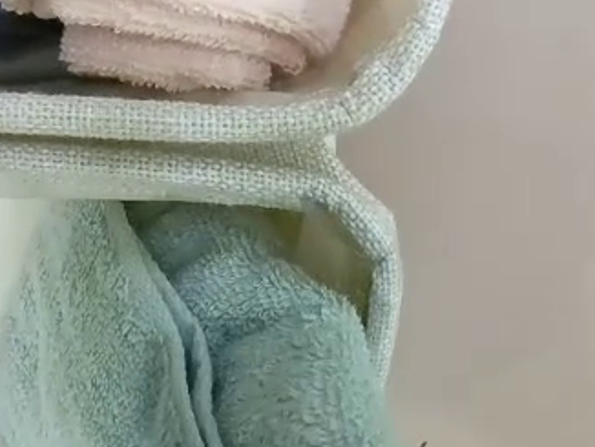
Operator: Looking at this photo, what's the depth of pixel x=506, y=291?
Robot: Pixel x=506, y=291 sits about 32.0cm away.
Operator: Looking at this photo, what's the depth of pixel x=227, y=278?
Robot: Pixel x=227, y=278 sits about 15.0cm away.
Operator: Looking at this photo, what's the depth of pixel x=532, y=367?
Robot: Pixel x=532, y=367 sits about 34.3cm away.
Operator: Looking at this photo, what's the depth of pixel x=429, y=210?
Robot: Pixel x=429, y=210 sits about 29.5cm away.
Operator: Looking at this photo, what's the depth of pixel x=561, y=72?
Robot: Pixel x=561, y=72 sits about 27.6cm away.
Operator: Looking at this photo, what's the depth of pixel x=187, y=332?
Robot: Pixel x=187, y=332 sits about 14.2cm away.
